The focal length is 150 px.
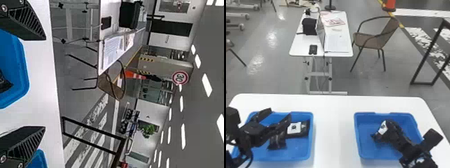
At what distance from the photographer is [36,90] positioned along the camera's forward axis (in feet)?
1.56

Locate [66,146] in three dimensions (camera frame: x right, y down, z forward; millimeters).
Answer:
(-764, 1049, 2504)

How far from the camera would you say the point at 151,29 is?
30.653 feet

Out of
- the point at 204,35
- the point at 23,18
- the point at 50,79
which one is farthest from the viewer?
the point at 204,35

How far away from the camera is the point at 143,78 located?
5198mm

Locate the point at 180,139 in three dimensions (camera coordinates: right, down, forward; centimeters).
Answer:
(279.6, 227.5, 636.9)

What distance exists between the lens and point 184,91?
8.02m

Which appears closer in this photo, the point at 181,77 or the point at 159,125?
the point at 181,77

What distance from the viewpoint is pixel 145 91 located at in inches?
436.00

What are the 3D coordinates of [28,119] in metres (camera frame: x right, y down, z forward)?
(-0.272, 0.115, 0.472)

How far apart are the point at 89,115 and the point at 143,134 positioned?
652.4cm

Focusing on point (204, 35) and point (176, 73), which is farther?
point (204, 35)

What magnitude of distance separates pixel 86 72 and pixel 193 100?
5.13 meters

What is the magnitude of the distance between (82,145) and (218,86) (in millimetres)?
3811

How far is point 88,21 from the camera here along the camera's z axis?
216.3 cm

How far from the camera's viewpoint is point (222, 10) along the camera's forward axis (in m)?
5.45

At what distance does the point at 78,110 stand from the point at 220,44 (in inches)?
188.85

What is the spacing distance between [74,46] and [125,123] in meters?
6.89

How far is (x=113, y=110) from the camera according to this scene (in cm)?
522.7

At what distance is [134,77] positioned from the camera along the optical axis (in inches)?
197.08

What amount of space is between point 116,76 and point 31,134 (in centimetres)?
458.9

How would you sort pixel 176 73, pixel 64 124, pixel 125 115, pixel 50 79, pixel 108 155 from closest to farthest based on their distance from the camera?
pixel 50 79, pixel 64 124, pixel 176 73, pixel 108 155, pixel 125 115

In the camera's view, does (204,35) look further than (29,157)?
Yes
